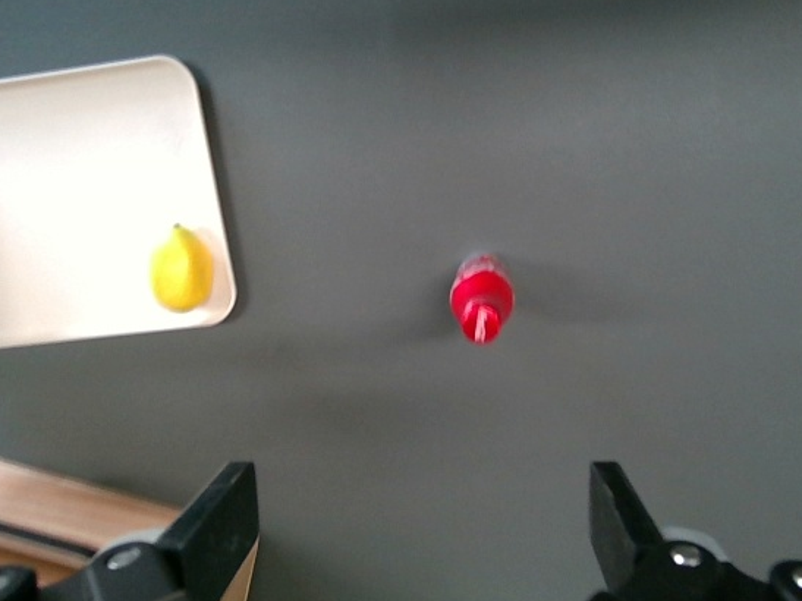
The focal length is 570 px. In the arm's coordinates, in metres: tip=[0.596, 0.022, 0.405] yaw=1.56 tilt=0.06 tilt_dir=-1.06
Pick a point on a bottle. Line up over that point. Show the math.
Bottle: at (483, 292)
Going straight down, the gripper lands at: (463, 284)
Gap right in the picture: about 0.016 m
Gap up in the picture: about -0.002 m
Picture right, in the arm's axes = (cos(yaw), sin(yaw)) = (cos(1.56), sin(1.56)) = (0.011, 1.000)
Picture up, in the arm's axes = (-sin(yaw), cos(yaw)) = (-1.000, 0.011)
Move = gap right * picture right + gap up * picture up = 0.016 * (0.011, 1.000) + (-0.002) * (-1.000, 0.011) = (0.002, 0.016) m
Target = tip + move = (0.596, 0.022) + (0.002, 0.016) = (0.598, 0.038) m
Length of the move = sqrt(0.002^2 + 0.016^2) = 0.016 m
Lined up before the move (within 0.02 m)? 0.016 < 0.02, so yes
